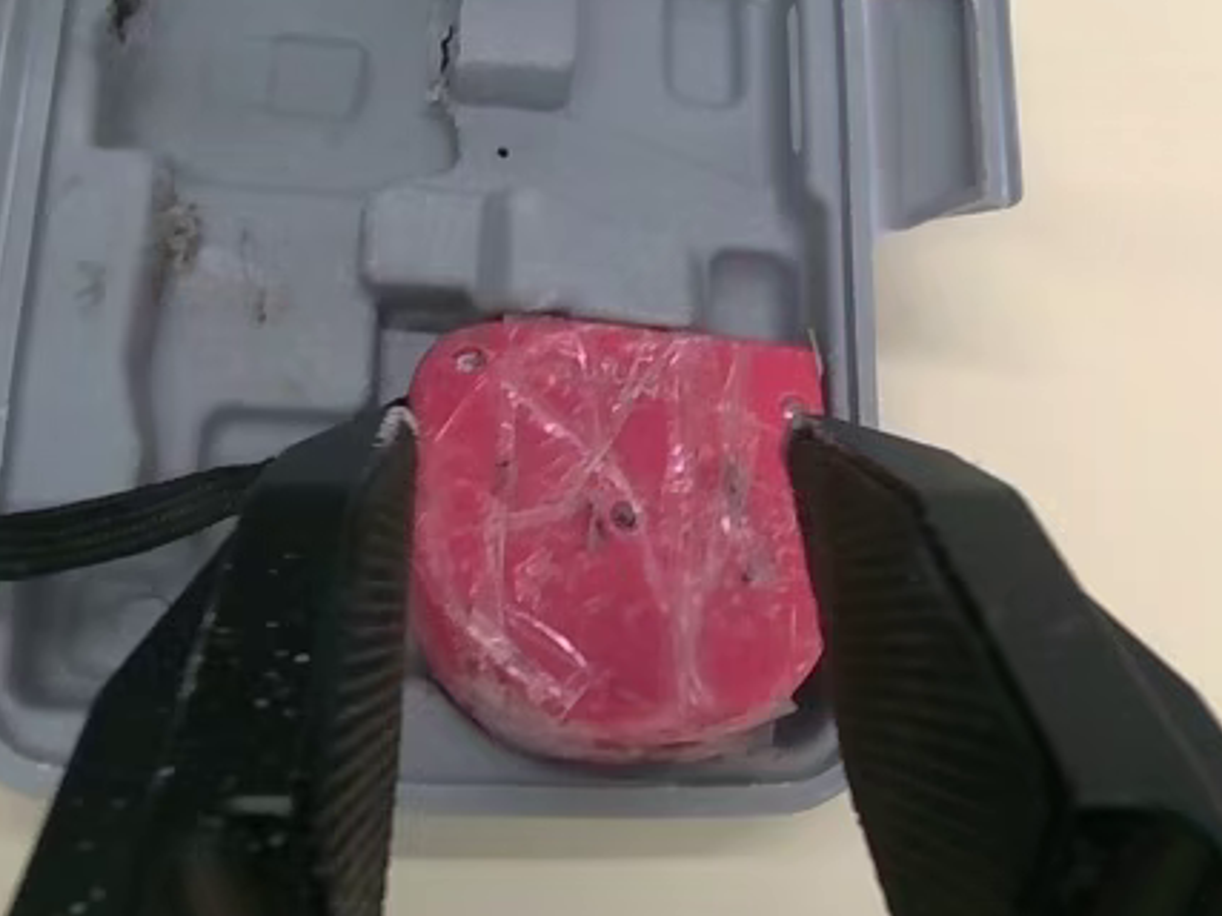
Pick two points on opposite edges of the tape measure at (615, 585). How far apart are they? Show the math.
True size ≈ 5.7 cm
Opposite edges: (615, 324), (615, 762)
Size in pixels = 762 - 324 = 438 px
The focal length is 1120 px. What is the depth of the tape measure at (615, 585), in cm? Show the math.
Distance from the camera = focal length · true size / size in pixels = 1120 · 5.7 / 438 = 14.6 cm
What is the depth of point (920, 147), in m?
0.163
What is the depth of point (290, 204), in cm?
16.6
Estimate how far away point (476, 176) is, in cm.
16.9
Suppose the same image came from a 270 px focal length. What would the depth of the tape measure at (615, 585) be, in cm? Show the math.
Distance from the camera = focal length · true size / size in pixels = 270 · 5.7 / 438 = 3.5 cm
